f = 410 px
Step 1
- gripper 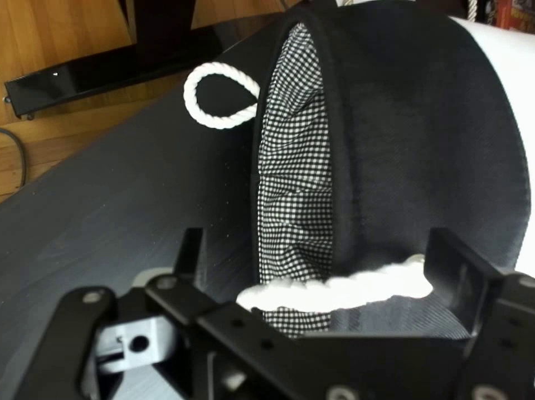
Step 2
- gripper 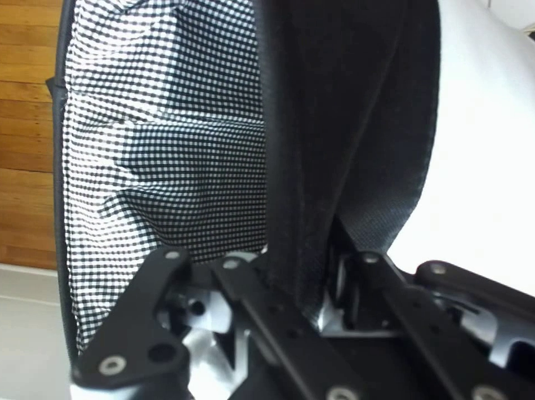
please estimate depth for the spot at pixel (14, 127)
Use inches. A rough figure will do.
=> 47 in
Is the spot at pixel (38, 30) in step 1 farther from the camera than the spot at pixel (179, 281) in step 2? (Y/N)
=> Y
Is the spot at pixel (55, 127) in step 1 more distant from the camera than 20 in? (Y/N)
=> Y
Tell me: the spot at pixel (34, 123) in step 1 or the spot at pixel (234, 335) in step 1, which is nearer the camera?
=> The spot at pixel (234, 335) in step 1
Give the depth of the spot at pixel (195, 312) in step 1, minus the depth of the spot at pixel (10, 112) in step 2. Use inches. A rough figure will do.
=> -43 in
